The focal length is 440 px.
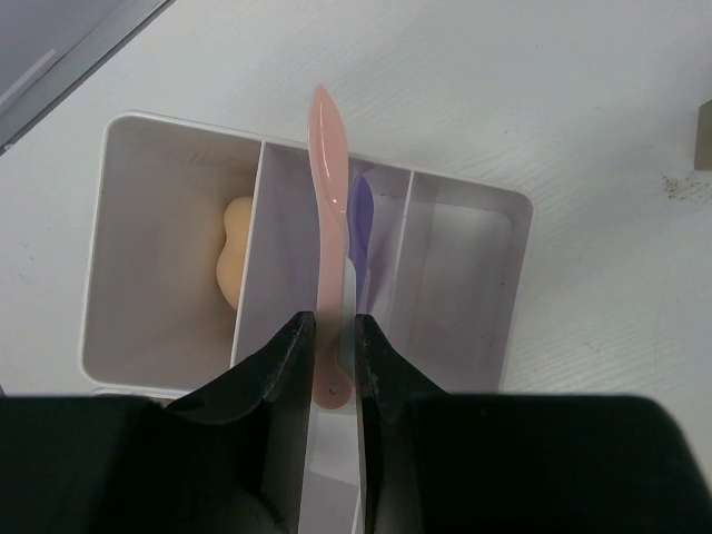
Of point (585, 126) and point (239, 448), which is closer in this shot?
point (239, 448)

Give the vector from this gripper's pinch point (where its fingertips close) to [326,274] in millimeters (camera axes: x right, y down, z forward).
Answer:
(-3, -17, 0)

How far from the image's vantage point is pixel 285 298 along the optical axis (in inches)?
6.87

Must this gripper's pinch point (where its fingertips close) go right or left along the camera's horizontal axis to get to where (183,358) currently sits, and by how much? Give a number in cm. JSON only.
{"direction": "left", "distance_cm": 6.6}

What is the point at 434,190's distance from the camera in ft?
0.616

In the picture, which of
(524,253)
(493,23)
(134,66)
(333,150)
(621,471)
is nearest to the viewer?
(621,471)

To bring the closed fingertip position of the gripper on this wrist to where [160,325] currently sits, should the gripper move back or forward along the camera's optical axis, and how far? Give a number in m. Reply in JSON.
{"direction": "forward", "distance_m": 0.033}

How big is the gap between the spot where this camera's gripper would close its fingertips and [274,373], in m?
0.058

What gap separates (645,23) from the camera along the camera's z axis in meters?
0.212

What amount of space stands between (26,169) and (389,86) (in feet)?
0.939

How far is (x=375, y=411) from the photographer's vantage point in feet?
0.252

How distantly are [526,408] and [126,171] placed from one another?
0.525 feet

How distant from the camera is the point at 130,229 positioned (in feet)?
0.529

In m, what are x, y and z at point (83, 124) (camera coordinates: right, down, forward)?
(-0.195, -0.109, 0.313)

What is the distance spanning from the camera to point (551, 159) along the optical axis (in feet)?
0.750

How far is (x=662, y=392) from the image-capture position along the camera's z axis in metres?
0.222

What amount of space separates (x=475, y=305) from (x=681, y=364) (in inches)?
4.15

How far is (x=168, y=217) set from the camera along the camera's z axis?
178 millimetres

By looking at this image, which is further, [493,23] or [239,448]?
[493,23]

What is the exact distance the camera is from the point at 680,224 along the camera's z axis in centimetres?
21.4

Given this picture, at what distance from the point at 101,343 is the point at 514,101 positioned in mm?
226

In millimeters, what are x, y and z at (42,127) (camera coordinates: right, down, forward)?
(-233, -110, 324)

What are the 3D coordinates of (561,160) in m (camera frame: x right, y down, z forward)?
(0.110, -0.059, 0.227)

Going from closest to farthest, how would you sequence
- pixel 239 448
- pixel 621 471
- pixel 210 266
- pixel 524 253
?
pixel 621 471 → pixel 239 448 → pixel 524 253 → pixel 210 266

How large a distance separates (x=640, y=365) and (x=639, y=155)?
10.8cm

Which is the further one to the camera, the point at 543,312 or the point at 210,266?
the point at 543,312

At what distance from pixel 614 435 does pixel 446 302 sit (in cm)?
21.8
